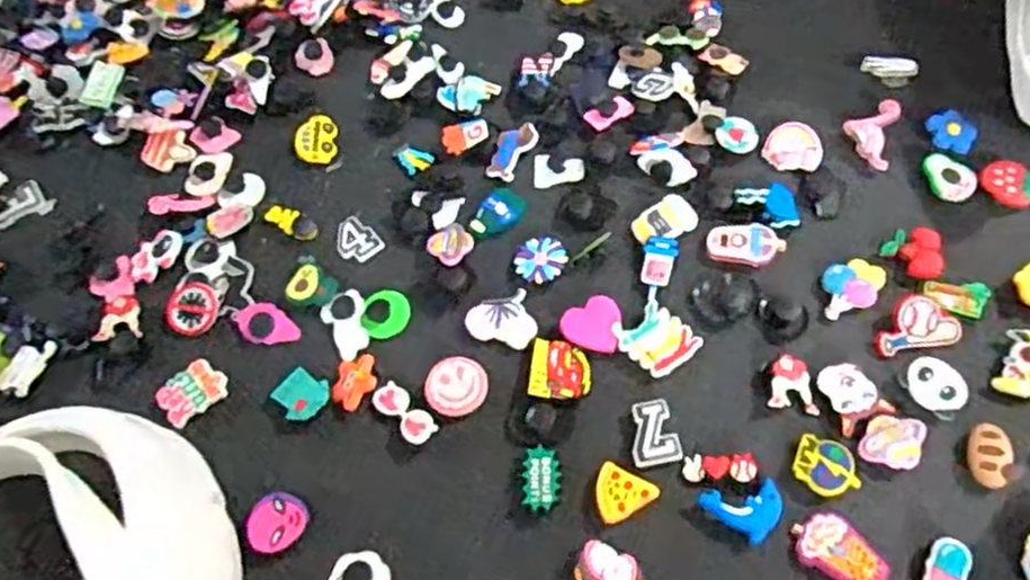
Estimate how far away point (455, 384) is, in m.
0.341
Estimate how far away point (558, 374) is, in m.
0.340
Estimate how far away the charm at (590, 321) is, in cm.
35.5
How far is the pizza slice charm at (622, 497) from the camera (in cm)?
31.3
